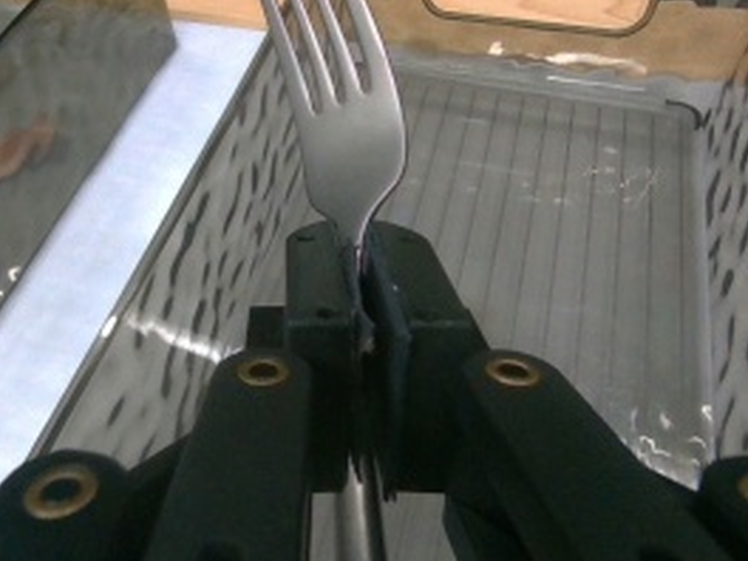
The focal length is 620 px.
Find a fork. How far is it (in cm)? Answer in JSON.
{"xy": [352, 126], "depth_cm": 10.1}
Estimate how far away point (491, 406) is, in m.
0.06
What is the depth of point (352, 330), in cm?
8.1
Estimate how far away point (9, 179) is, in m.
0.21
